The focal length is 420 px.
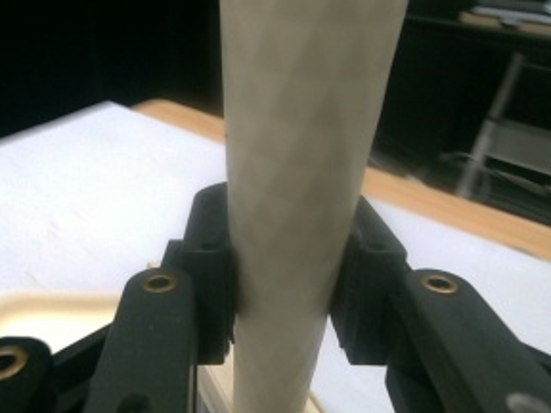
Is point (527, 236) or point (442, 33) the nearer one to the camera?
point (527, 236)

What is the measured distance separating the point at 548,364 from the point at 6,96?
4.088 ft

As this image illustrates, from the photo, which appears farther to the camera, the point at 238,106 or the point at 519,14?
the point at 519,14

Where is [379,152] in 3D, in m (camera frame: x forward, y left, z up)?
(1.898, -0.460, 0.244)

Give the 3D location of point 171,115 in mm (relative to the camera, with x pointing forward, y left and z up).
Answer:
(616, 158, 137)

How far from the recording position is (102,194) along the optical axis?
1.321 feet

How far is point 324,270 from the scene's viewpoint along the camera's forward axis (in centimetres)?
8.1

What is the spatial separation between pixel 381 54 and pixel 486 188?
1720 millimetres

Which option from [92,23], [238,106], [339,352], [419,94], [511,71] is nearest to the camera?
[238,106]

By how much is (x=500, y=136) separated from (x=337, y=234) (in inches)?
65.44

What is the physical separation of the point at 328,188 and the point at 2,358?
2.13 inches

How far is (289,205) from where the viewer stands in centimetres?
6.9

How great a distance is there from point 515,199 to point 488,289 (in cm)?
161.4

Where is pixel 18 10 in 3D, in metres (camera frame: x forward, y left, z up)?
(0.978, 0.639, 0.489)

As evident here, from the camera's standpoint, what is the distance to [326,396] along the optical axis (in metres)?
0.25

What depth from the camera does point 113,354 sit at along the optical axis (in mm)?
54

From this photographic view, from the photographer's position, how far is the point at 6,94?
101.9 cm

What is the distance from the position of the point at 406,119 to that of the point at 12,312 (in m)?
1.71

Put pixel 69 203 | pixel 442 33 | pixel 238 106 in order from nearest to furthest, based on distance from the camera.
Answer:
pixel 238 106, pixel 69 203, pixel 442 33

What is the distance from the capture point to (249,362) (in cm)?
9.9

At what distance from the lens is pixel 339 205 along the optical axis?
0.07 m

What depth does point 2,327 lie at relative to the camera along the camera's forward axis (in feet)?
0.83
